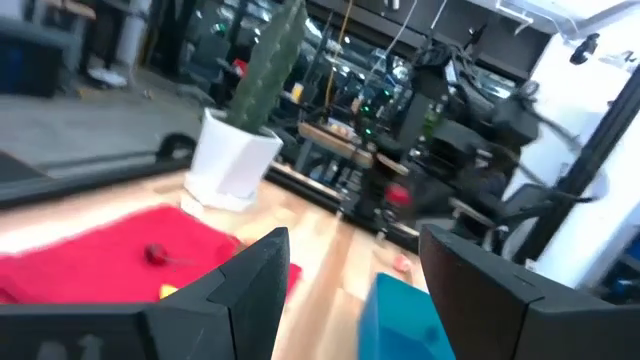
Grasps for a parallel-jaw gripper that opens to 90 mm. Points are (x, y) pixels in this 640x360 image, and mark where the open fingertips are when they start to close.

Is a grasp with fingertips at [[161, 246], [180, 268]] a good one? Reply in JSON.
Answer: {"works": false, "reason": "slips"}

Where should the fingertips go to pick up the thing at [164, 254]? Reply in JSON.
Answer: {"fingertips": [[129, 264], [179, 250]]}

